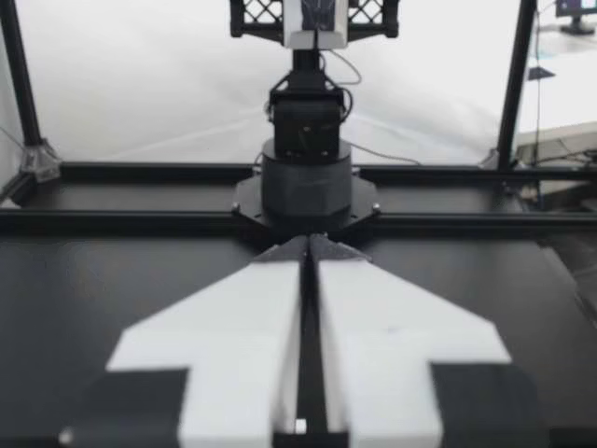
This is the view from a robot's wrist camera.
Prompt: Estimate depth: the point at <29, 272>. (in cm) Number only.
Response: 70.1

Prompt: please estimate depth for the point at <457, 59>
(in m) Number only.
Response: 1.013

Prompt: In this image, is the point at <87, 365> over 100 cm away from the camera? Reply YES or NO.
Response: NO

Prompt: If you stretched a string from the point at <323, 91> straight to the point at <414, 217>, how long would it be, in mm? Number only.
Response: 210

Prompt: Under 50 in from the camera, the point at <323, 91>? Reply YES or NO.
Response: YES

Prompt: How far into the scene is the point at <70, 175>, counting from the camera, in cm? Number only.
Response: 93.8

